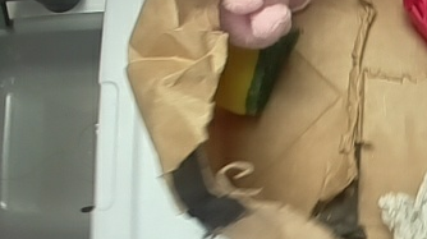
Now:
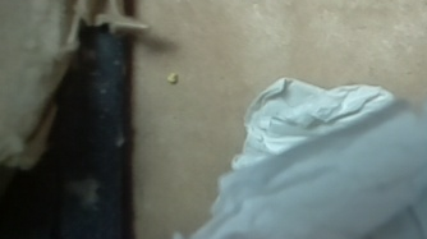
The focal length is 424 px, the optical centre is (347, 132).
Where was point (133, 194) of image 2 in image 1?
[359, 194]
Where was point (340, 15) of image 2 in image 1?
[422, 137]
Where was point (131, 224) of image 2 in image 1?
[358, 203]
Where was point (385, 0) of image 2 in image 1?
out of view
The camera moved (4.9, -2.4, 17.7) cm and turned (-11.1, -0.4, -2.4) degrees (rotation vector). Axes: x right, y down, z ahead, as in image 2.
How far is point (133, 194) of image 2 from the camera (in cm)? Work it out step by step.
Same point in image 1: (359, 194)
Lens distortion: too large to triangulate
Depth ≈ 7.8 cm
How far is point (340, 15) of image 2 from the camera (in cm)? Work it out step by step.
Same point in image 1: (422, 137)
Lens distortion: small
Corrected for the turn = (422, 137) rotated by (11.1, 0.4, 2.4) degrees = (428, 57)
Shift in x = 428 - 340 = 88 px
Pixels from centre = 428 - 347 = 81 px
Depth = (focal length · move right - pixels from centre · move ahead) / shift = (424 · 4.9 - 81 · 17.7) / 88 = (2077.6 - 1433.7) / 88 = 643.9 / 88 = 7.3 cm
